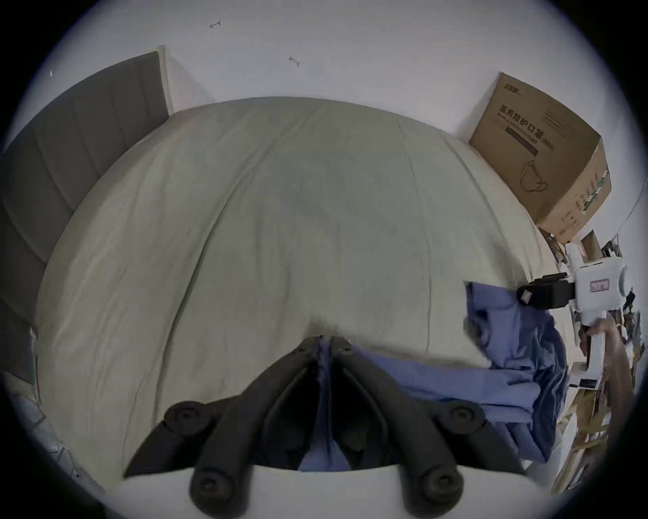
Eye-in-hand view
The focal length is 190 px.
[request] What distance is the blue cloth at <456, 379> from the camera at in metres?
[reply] approximately 0.140 metres
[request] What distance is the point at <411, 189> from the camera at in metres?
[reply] approximately 0.296 metres
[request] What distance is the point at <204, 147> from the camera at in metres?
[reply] approximately 0.306 metres
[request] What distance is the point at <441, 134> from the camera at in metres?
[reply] approximately 0.603 metres
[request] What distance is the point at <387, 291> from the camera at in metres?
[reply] approximately 0.189 metres
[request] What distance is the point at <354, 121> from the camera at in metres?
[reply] approximately 0.458 metres
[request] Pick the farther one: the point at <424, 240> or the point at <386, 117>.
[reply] the point at <386, 117>
